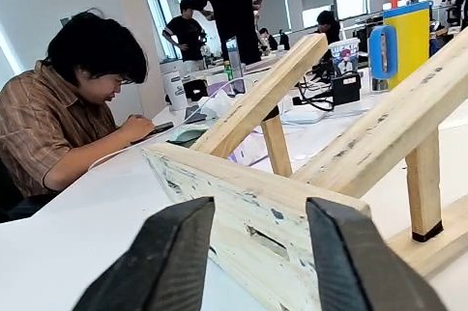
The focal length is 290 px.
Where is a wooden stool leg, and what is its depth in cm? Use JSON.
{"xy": [423, 159], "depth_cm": 20.1}
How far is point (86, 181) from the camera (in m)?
0.692
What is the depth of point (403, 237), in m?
0.257
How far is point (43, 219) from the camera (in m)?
0.530
